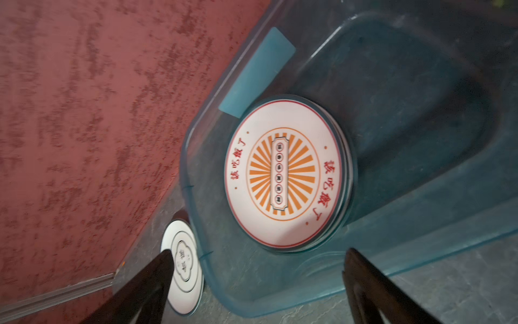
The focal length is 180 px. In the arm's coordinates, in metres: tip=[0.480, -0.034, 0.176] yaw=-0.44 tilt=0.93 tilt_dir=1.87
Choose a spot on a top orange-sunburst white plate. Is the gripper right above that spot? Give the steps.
Top orange-sunburst white plate: pixel (283, 176)
Where the gripper would land: (333, 226)
Error right in the picture ≈ -0.060 m
Error up in the picture ≈ 0.050 m
Picture right, in the arm's axes = (cos(yaw), sin(yaw)) = (cos(-0.44), sin(-0.44)) = (0.905, -0.426)
Picture up, in the arm's axes = (-sin(yaw), cos(yaw)) = (0.426, 0.905)
Move = error right · picture right + error up · picture up = -0.060 · (0.905, -0.426) + 0.050 · (0.426, 0.905) = (-0.033, 0.071) m
Goal = tip + move = (0.480, -0.034) + (-0.033, 0.071) = (0.447, 0.037) m
Length of the move = √((-0.033)² + 0.071²) = 0.078 m
Lined up (within 0.02 m)? 0.078 ≥ 0.02, so no
